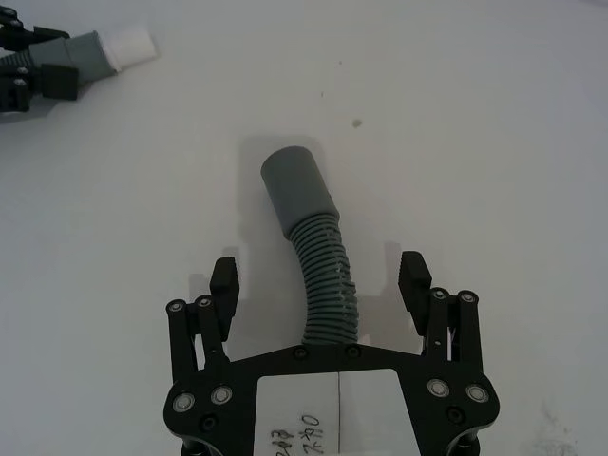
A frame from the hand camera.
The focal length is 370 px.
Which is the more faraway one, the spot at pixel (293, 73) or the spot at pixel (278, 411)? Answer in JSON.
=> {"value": "spot at pixel (293, 73)"}
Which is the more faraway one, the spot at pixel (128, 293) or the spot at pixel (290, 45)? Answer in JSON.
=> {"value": "spot at pixel (290, 45)"}
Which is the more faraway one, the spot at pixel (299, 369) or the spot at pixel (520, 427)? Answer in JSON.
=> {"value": "spot at pixel (520, 427)"}
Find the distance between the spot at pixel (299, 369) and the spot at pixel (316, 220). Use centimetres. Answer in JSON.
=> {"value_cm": 7.2}
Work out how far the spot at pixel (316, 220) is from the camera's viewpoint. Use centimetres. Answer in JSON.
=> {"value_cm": 16.6}
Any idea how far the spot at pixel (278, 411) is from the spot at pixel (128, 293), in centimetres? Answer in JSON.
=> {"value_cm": 11.7}
